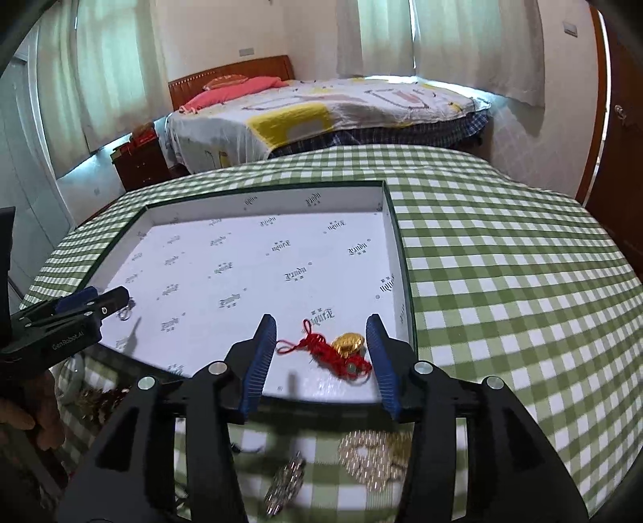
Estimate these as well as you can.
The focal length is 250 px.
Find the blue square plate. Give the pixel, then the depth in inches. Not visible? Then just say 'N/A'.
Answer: N/A
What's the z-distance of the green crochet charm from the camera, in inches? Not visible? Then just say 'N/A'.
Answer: N/A
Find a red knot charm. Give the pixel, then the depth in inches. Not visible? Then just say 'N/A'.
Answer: <334, 350>, 5.5 inches
